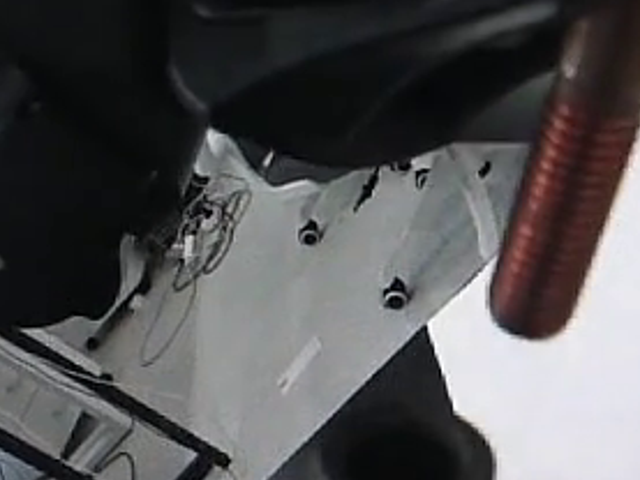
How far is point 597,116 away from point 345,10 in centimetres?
2.7

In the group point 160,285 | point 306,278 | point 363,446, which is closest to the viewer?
point 363,446

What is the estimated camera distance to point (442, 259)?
2262 mm

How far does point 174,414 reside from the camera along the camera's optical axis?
9.914 ft

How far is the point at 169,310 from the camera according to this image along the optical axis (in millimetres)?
3563

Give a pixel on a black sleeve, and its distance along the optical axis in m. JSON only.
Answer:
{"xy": [403, 476], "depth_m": 0.108}

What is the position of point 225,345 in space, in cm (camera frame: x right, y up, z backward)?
(-24.7, -27.5, -300.8)

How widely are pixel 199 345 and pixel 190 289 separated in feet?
1.167

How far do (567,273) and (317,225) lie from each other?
2837 millimetres

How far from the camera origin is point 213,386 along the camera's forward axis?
291.6 centimetres

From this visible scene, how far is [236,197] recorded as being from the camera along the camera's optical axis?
3.634 metres

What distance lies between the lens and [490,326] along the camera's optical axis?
2.015 ft

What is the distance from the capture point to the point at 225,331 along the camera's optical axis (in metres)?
3.063

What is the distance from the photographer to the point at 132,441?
3.033m

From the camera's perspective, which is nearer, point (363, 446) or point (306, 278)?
point (363, 446)

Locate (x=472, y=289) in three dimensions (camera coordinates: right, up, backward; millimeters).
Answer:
(88, -29, -651)

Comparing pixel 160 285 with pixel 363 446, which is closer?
pixel 363 446

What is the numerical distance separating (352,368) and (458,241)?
34.3 centimetres
